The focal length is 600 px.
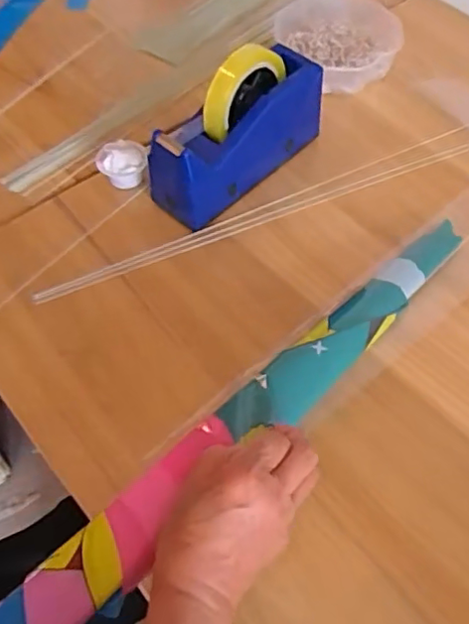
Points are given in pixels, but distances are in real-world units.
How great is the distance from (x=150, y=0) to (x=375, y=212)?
0.509 metres

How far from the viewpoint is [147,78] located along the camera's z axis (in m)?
0.771

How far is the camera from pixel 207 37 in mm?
814

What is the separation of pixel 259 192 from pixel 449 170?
0.221 meters

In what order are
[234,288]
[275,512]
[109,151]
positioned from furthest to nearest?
[109,151] → [234,288] → [275,512]

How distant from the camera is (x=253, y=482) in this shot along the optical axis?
36.1 cm

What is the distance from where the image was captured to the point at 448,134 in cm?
69.1

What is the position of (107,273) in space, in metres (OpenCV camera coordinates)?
(-0.124, -0.039, 0.592)

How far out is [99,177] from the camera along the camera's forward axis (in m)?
0.659

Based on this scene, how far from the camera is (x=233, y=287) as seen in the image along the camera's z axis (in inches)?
22.44

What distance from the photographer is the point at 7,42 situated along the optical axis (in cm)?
81.1

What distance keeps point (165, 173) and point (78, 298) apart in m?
0.146

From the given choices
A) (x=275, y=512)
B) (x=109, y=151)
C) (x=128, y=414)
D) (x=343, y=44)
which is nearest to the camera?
(x=275, y=512)

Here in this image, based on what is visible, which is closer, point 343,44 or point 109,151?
point 109,151

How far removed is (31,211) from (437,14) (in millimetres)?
624

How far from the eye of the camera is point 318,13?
0.804 meters

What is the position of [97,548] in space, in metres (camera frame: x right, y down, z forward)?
(-0.087, 0.151, 0.391)

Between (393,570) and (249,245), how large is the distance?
0.325 meters

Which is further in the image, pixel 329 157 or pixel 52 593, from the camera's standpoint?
pixel 329 157

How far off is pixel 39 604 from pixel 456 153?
0.603m

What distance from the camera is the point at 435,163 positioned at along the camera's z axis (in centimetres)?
66.9

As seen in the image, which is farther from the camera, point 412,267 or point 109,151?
point 109,151

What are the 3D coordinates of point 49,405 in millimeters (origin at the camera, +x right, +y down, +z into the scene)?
(-161, 81, 530)
